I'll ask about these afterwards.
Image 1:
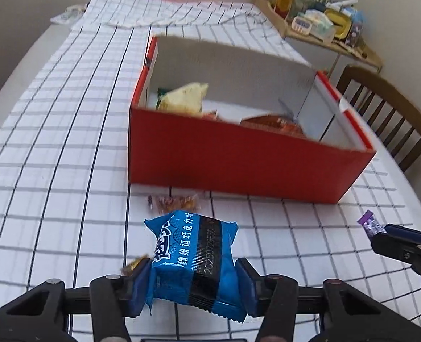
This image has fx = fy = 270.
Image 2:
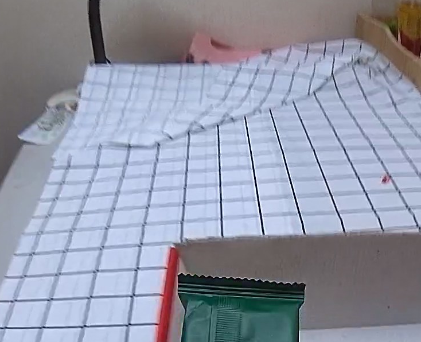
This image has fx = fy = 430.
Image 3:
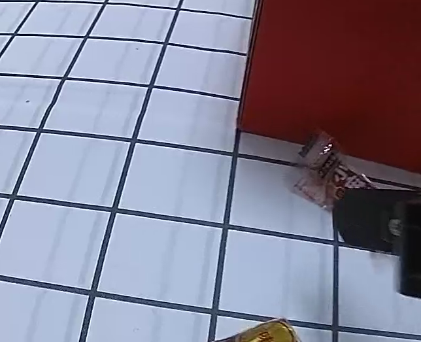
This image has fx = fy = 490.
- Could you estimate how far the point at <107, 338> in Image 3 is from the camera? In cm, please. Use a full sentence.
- Relative to the camera, the point at <107, 338> in Image 3 sits at a depth of 17.2 centimeters.
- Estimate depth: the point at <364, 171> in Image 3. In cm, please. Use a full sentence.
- The point at <364, 171> in Image 3 appears at a camera distance of 22.9 centimeters.
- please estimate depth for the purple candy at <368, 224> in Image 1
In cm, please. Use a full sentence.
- The camera sees the purple candy at <368, 224> in Image 1 at a depth of 21.2 centimeters.
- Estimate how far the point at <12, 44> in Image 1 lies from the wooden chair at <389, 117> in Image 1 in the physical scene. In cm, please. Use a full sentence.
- The real-world distance between the wooden chair at <389, 117> in Image 1 and the point at <12, 44> in Image 1 is approximately 164.9 centimeters.
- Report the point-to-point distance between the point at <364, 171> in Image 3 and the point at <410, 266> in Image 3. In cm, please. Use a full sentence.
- The point at <410, 266> in Image 3 lies at a distance from the point at <364, 171> in Image 3 of about 13.2 centimeters.
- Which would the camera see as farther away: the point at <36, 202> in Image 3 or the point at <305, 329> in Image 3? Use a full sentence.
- Measured from the camera, the farther of the point at <36, 202> in Image 3 and the point at <305, 329> in Image 3 is the point at <36, 202> in Image 3.
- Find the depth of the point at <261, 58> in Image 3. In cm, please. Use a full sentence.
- The point at <261, 58> in Image 3 appears at a camera distance of 19.8 centimeters.
